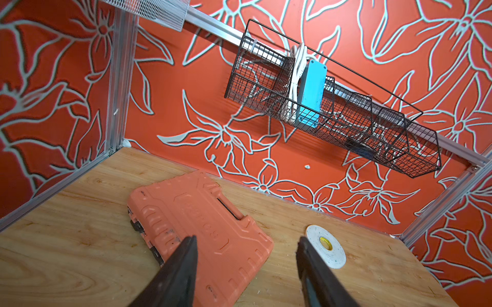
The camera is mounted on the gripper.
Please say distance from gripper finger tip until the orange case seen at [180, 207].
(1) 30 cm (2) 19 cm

1

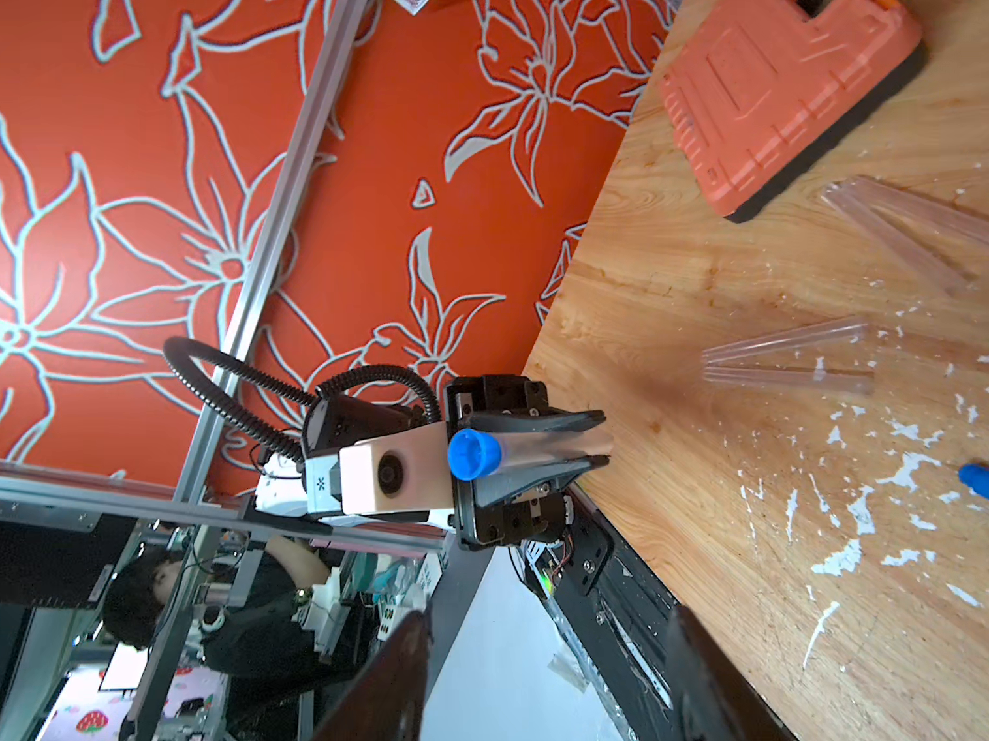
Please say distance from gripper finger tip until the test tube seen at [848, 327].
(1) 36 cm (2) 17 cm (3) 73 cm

1

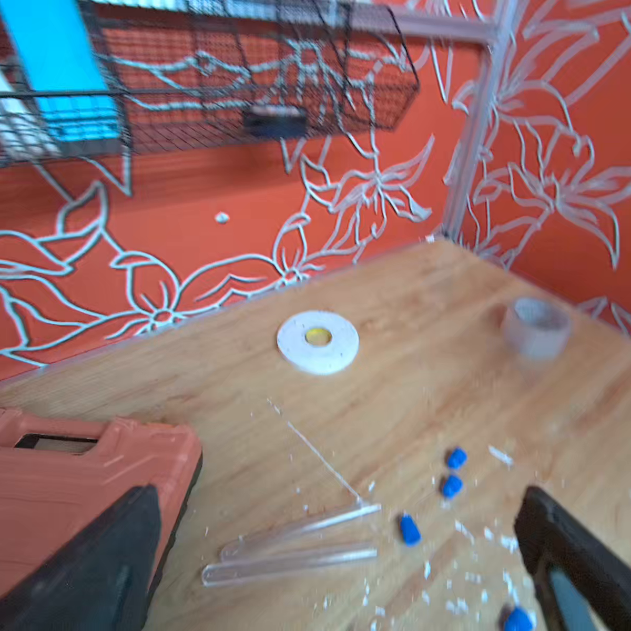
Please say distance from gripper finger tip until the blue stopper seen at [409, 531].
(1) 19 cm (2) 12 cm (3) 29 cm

3

